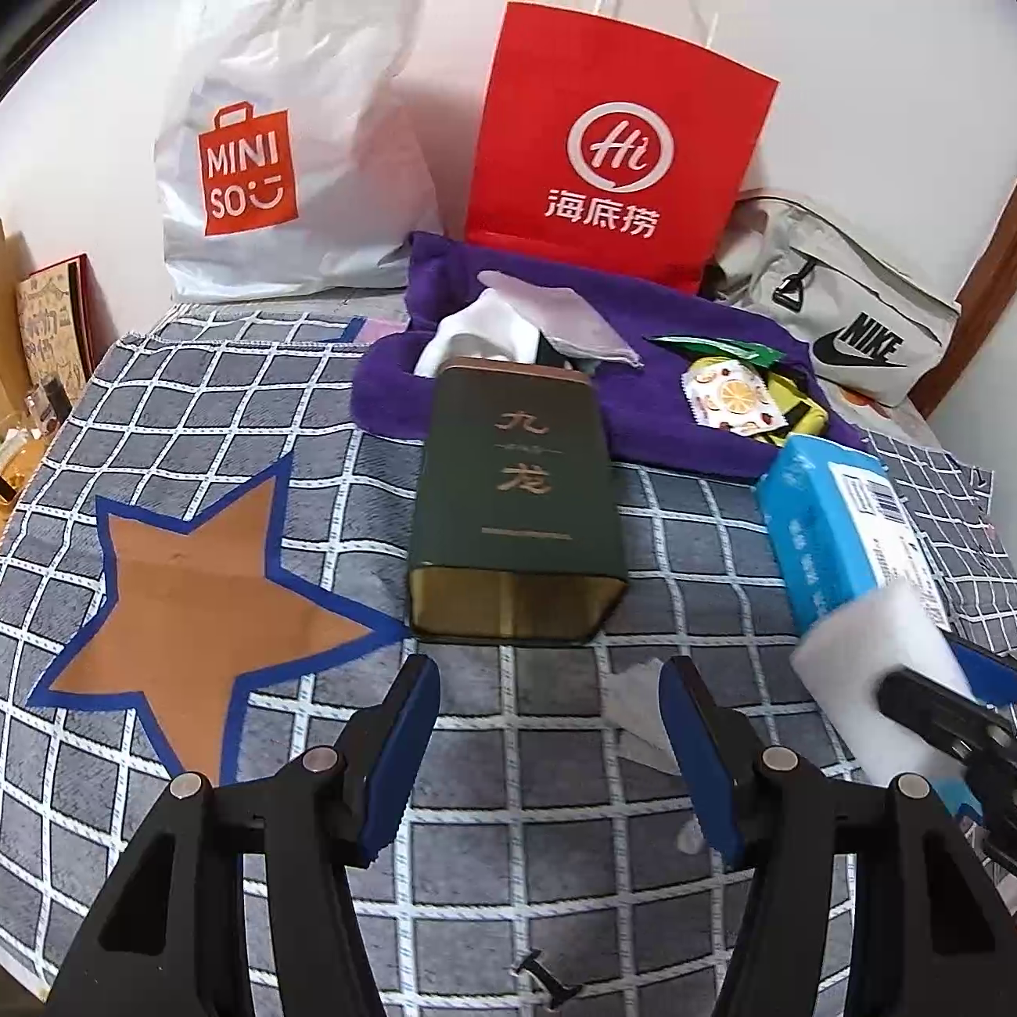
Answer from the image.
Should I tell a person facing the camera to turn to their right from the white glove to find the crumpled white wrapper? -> no
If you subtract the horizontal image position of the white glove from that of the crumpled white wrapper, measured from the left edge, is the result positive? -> yes
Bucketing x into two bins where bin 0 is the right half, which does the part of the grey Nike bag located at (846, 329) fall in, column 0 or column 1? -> column 0
